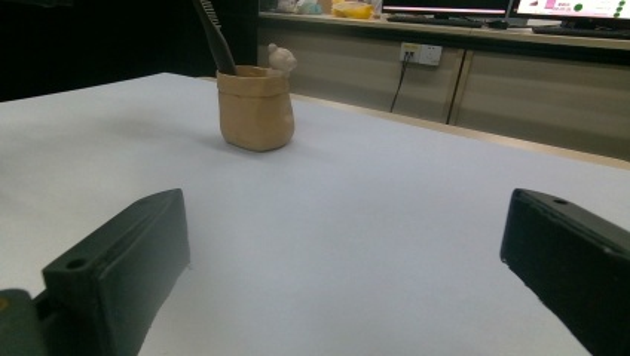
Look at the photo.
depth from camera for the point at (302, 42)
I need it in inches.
63.8 inches
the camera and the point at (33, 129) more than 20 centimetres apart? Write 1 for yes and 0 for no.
1
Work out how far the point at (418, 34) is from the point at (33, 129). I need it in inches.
53.0 inches
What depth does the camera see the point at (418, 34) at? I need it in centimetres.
134.6 centimetres
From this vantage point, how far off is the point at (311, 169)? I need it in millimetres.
318 millimetres
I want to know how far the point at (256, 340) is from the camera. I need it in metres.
0.160 metres
